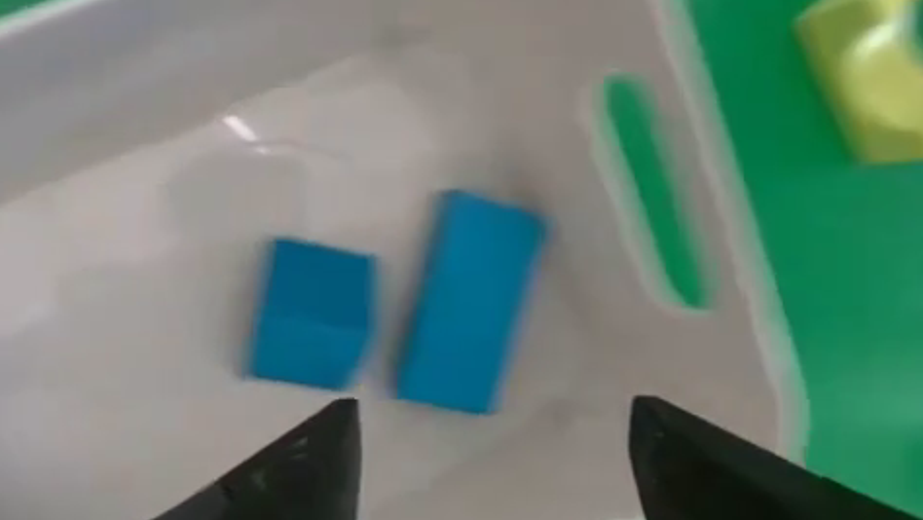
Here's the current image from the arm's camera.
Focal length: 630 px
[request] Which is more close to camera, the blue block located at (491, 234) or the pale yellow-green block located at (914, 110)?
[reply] The nearer one is the blue block.
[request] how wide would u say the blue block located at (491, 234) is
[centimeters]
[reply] 2.9 cm
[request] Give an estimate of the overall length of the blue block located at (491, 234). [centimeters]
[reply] around 5.9 cm
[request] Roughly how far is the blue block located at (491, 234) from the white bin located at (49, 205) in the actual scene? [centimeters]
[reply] They're about 11.2 cm apart.
